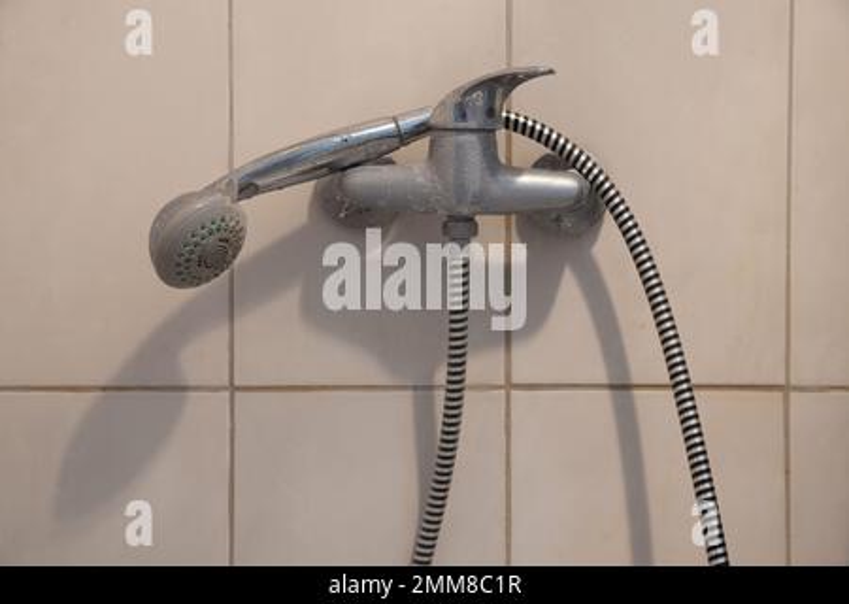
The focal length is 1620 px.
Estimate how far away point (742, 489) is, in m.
0.953
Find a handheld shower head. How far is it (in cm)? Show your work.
Position in the image: (221, 218)
Opposite edges: (151, 259), (427, 108)
Size in pixels = sqrt((427 - 151)^2 + (259 - 108)^2) = 315 px
True size: about 16.4 cm
Distance from the camera = focal length * true size / size in pixels = 1620 * 16.4 / 315 = 84.3 cm
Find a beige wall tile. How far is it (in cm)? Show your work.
Position in the image: (363, 478)
Opposite edges: (236, 476), (502, 480)
Size in pixels = sqrt((502 - 236)^2 + (480 - 476)^2) = 266 px
True size: about 15.6 cm
Distance from the camera = focal length * true size / size in pixels = 1620 * 15.6 / 266 = 95.0 cm
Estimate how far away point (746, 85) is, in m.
0.943
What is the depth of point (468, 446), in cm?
94.6
